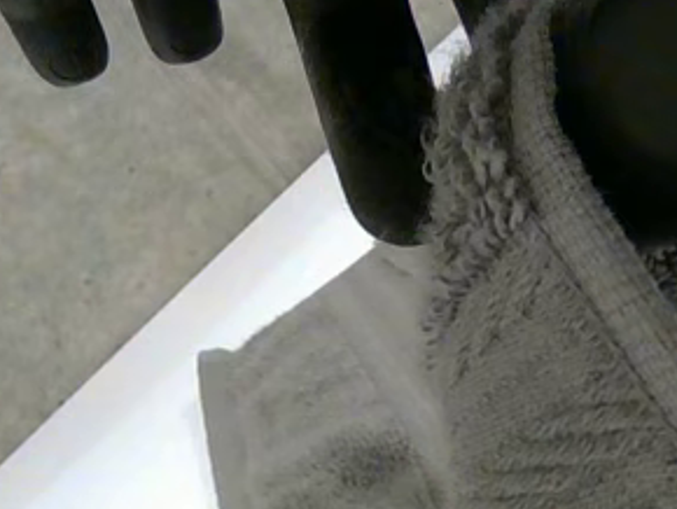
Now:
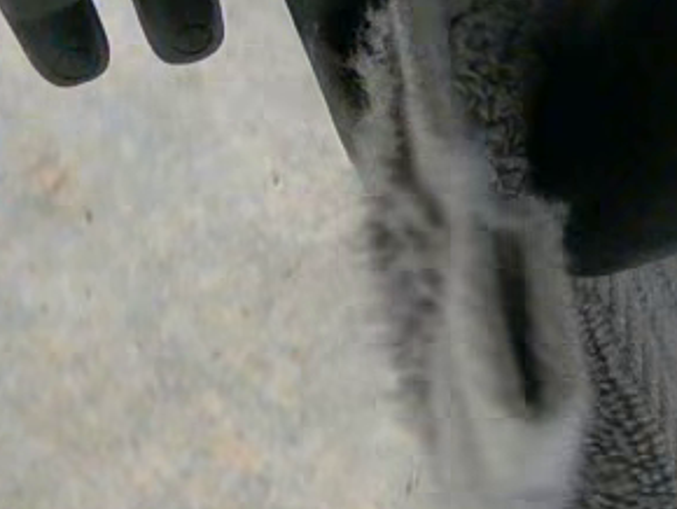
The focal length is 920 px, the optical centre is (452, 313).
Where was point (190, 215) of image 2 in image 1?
out of view
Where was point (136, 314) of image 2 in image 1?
out of view
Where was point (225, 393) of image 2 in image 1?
out of view
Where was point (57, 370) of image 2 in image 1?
out of view
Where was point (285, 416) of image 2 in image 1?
out of view
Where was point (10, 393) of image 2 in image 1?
out of view
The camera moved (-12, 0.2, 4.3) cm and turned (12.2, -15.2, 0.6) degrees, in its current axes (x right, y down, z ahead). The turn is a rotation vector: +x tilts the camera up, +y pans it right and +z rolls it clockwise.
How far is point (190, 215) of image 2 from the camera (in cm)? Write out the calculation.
Match in image 1: out of view, so can't triangulate
Depth ≈ 61.1 cm
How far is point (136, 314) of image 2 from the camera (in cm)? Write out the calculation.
Match in image 1: out of view, so can't triangulate
Depth ≈ 59.4 cm
